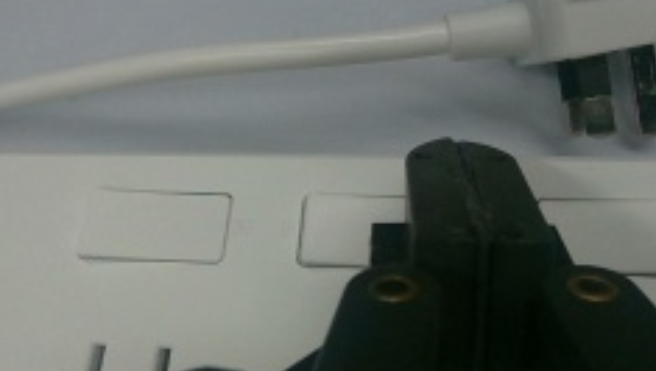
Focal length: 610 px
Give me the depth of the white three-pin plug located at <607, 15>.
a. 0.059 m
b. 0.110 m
b.

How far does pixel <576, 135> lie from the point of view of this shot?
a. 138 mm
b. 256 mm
a.

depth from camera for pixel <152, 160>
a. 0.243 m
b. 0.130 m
b.

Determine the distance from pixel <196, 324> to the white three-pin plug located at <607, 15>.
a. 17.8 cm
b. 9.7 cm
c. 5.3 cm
b.

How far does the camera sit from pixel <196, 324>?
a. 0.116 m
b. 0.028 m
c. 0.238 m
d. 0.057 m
a.

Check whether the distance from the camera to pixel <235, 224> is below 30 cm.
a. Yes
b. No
a.

